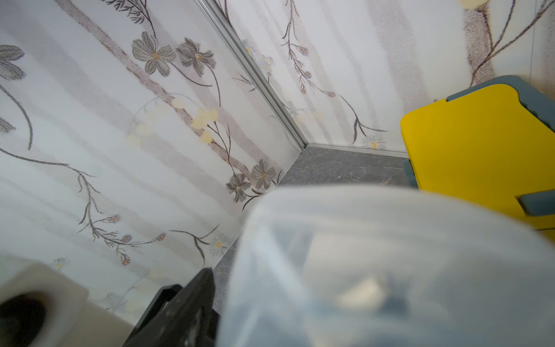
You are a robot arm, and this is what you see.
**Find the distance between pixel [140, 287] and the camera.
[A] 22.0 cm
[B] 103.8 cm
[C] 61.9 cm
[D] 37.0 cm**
[C] 61.9 cm

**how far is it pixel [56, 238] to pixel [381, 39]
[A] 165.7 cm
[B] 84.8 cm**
[B] 84.8 cm

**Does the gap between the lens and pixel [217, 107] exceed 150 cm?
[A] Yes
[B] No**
[B] No

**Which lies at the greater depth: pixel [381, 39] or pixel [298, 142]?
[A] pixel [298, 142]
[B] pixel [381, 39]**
[A] pixel [298, 142]

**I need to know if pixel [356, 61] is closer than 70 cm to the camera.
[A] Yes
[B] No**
[A] Yes

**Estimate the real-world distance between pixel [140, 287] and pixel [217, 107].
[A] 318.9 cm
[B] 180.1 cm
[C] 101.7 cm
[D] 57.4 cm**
[D] 57.4 cm

